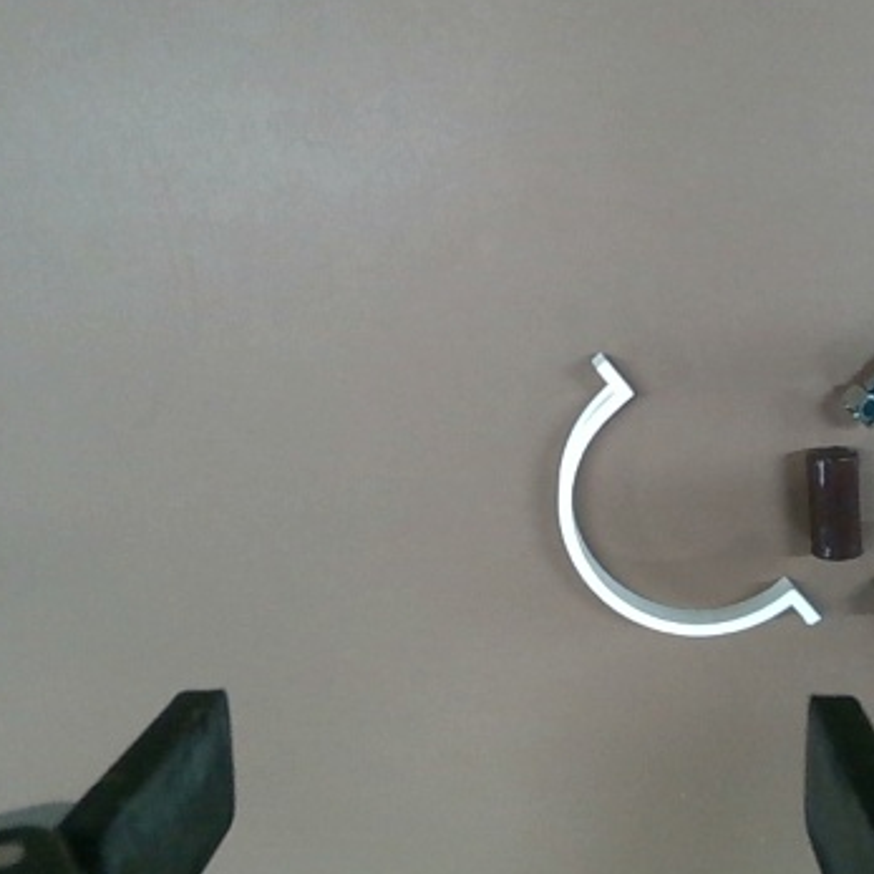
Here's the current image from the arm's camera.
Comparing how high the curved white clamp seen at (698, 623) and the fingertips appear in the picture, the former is higher.
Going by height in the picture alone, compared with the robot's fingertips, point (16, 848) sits lower.
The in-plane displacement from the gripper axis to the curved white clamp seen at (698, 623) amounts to 80 millimetres to the right and 116 millimetres down.
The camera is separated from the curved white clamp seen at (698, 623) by 574 millimetres.
